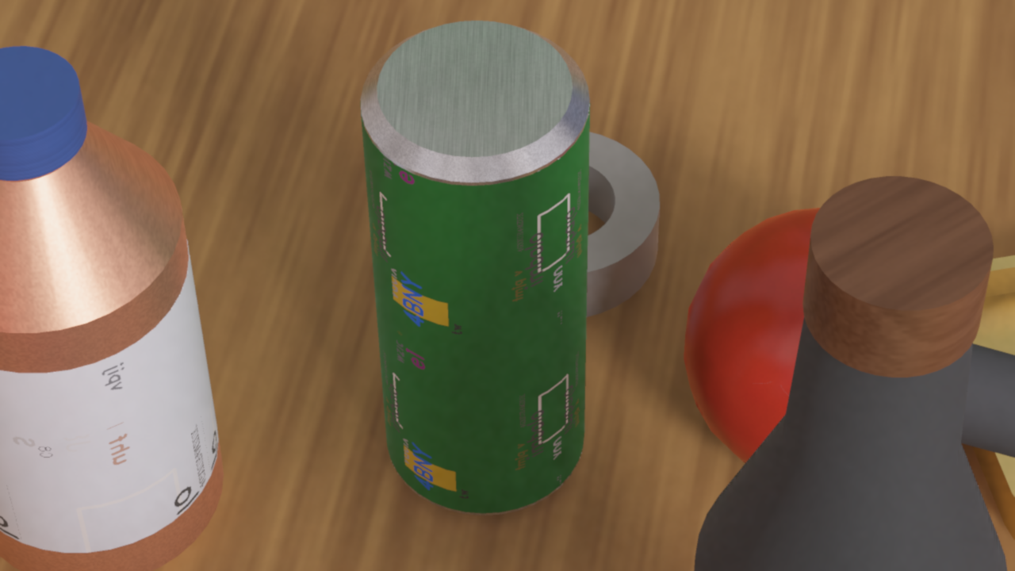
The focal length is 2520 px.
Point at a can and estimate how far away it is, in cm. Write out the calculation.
Position in the image: (480, 261)
Endpoints: (373, 268), (587, 268)
Span in pixels = 587 − 373 = 214 px
Real span ≈ 5.2 cm
Distance = focal length × real span / span in pixels = 2520 × 5.2 / 214 = 61.2 cm
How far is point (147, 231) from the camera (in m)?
0.59
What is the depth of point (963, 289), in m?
0.41
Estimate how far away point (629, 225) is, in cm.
70.6
